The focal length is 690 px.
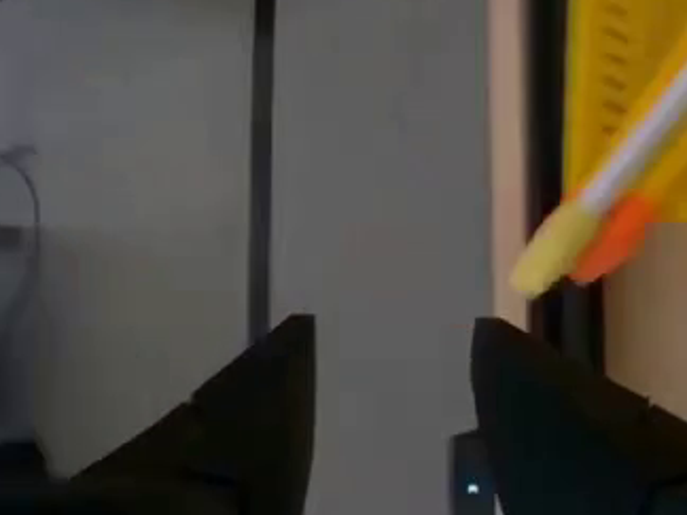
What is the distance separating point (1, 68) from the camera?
7.975ft

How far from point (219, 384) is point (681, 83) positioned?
143 millimetres

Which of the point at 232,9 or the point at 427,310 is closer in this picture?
the point at 427,310

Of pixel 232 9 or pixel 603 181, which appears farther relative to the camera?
pixel 232 9

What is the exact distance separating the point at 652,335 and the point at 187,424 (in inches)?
7.44

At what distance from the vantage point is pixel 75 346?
2.022 metres

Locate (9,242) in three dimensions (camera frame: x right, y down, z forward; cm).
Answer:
(-113.5, -5.1, 232.4)

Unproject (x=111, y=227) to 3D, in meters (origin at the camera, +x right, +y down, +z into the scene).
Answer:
(-0.653, -0.084, 1.930)

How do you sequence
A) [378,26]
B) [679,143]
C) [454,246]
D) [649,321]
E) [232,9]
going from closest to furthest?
[679,143] → [649,321] → [454,246] → [378,26] → [232,9]

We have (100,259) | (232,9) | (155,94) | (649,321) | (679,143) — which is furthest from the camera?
(100,259)

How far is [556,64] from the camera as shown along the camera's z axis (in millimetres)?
236

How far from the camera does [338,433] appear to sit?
136.7 cm

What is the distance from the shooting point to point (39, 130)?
2237 millimetres

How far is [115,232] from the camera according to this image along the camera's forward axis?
1.913m

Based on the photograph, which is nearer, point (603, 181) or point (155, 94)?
point (603, 181)

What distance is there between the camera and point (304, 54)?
146.9 cm

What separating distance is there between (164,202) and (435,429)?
94.4 cm

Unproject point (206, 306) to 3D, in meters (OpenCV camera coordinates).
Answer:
(-0.326, 0.116, 1.643)

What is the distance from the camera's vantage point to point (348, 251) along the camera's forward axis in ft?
4.472

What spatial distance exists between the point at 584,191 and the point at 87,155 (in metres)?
2.055

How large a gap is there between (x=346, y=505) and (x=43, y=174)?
149.8cm

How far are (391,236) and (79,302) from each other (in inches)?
44.82

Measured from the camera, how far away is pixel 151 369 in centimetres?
177.8
